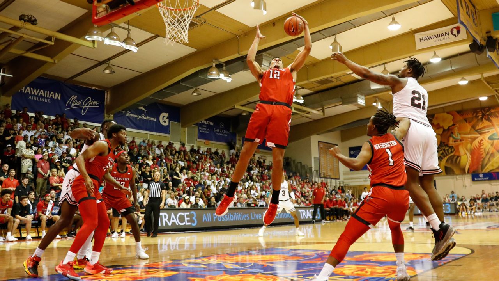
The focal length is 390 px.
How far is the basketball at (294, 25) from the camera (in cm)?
505.1
